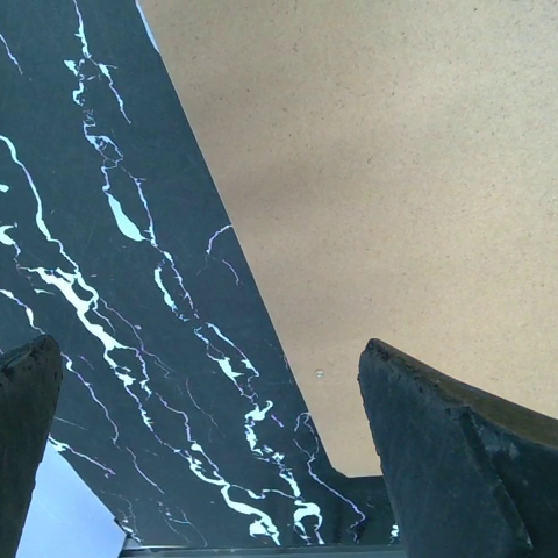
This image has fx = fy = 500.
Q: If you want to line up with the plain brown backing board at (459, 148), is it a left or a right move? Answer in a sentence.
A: To line up with the plain brown backing board at (459, 148), the gripper must shift right.
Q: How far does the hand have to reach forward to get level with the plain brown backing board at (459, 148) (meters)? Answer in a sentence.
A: Along the gripper's pointing direction, the plain brown backing board at (459, 148) lies ahead of the fingertips by 0.075 meters.
